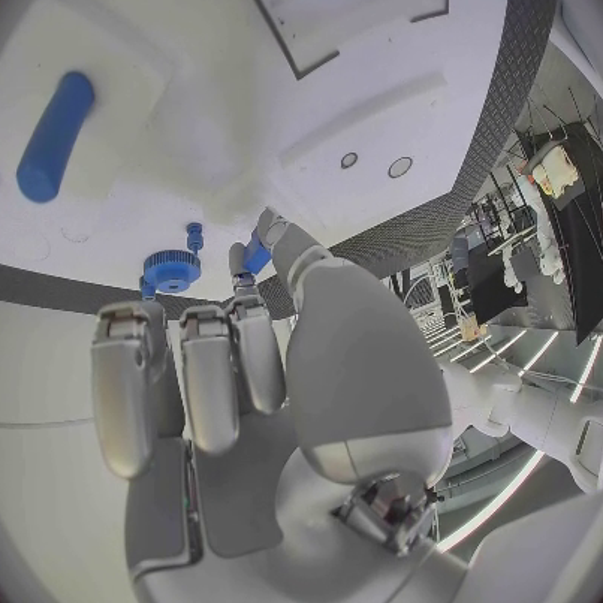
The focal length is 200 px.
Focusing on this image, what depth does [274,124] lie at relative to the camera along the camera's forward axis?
94mm

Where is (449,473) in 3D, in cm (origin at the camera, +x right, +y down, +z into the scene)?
(220.9, 209.3, 215.9)

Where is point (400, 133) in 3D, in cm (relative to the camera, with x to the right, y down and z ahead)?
(6.9, -9.1, 11.0)

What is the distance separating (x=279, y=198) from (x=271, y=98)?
0.234 feet

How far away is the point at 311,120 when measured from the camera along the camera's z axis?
0.097 m

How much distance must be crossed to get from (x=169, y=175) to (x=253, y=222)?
0.255 ft

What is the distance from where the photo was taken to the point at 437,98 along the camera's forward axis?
0.279ft

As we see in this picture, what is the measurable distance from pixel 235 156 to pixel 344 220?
13.3 cm

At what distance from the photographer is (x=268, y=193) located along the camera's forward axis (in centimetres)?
14.2

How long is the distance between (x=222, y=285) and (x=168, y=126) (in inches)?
9.08

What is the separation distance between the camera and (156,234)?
5.54 inches

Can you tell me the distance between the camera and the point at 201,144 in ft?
0.296

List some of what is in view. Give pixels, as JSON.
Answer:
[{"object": "blue cylinder", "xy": [56, 138]}]

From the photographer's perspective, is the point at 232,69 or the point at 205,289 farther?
the point at 205,289

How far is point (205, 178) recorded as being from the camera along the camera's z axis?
0.371 feet

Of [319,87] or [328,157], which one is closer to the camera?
[319,87]

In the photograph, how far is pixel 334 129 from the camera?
4.07 inches

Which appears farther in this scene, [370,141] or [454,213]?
[454,213]
